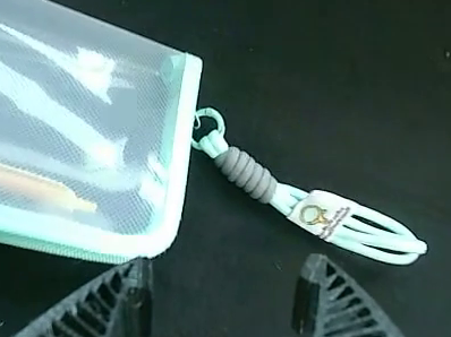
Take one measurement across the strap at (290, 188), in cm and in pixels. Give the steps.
Actual size ~ 14.0 cm
Opposite edges: (204, 136), (413, 262)
Size in the image = sqrt((413 - 204)**2 + (262 - 136)**2) = 244 px
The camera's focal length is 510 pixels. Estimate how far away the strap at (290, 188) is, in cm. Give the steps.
Depth = focal length * actual size / size in the image = 510 * 14.0 / 244 = 29.3 cm
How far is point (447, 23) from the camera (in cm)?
40.1
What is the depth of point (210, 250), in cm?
27.4
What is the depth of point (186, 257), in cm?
27.0
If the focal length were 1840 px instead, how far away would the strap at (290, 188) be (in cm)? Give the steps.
Depth = focal length * actual size / size in the image = 1840 * 14.0 / 244 = 105.6 cm
